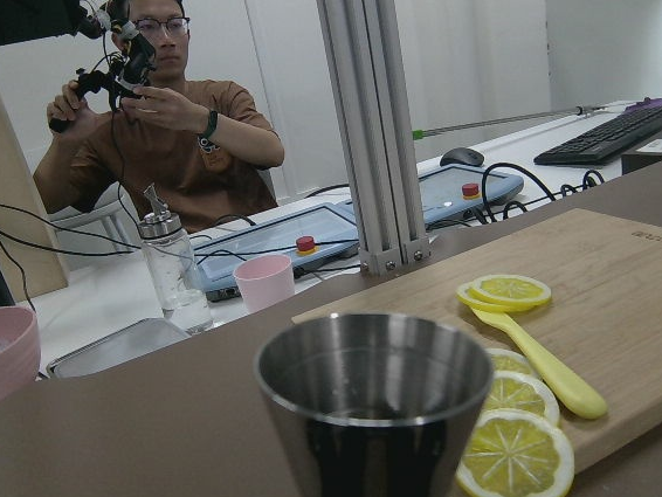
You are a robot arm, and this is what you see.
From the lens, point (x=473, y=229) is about 60 cm away.
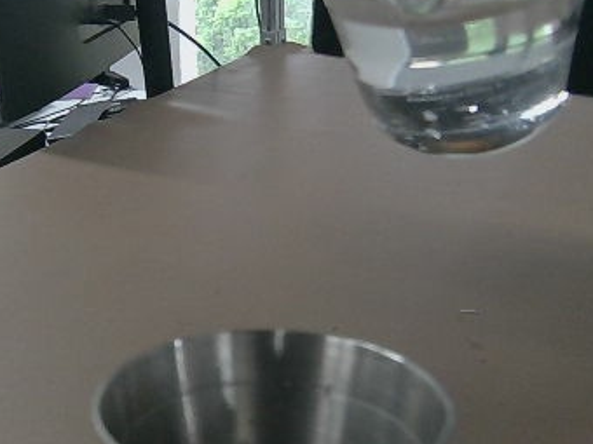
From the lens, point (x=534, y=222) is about 70 cm away.
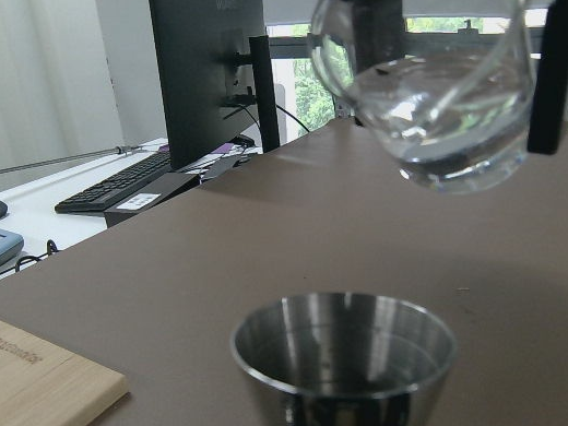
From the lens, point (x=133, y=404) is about 41 cm away.
